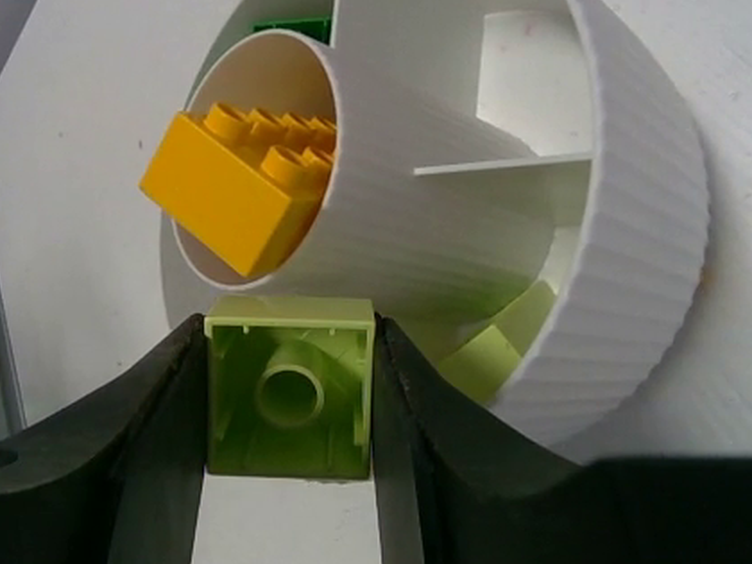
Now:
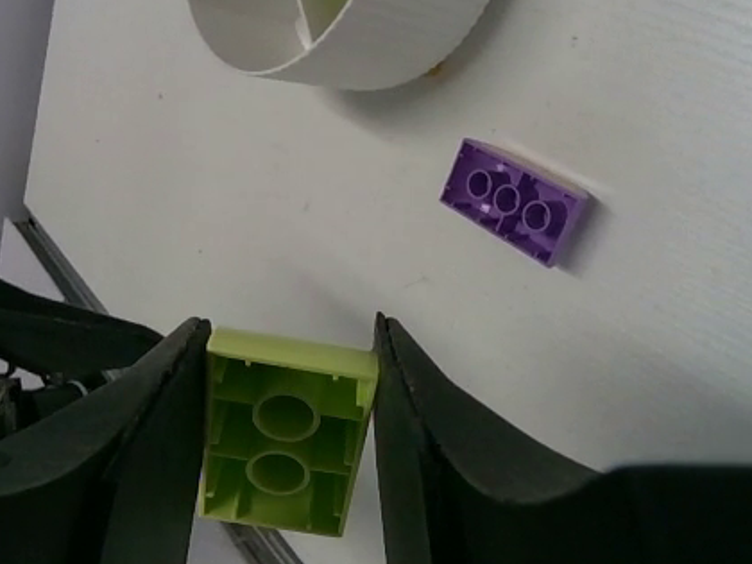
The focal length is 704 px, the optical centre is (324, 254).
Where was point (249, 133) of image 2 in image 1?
hidden
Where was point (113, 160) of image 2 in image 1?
[68, 174]
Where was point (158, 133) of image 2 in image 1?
[123, 186]
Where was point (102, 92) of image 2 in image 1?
[84, 83]
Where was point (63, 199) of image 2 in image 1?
[7, 169]
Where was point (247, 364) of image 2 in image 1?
moved
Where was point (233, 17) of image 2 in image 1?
hidden
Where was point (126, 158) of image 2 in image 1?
[81, 184]
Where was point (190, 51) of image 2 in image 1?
hidden
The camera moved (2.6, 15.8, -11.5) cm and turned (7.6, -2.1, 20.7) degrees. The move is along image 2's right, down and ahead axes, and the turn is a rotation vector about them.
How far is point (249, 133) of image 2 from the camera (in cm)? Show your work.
Same point in image 1: hidden, so can't triangulate
Depth ≈ 47.3 cm
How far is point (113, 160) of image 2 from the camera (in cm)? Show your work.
Same point in image 1: (68, 174)
Lens distortion: small
With the camera's turn undone = (68, 174) rotated by (-7.6, 2.1, -20.7) degrees = (101, 356)
Shift in y = 356 − 160 = 196 px
Pixels from centre = 356 − 254 = 102 px
Depth = (focal length × move down − pixels from centre × move ahead) ÷ shift = (704 × 15.8 − 102 × (-11.5)) ÷ 196 = (11123.2 − (-1173)) ÷ 196 = 12296.2 ÷ 196 = 62.7 cm
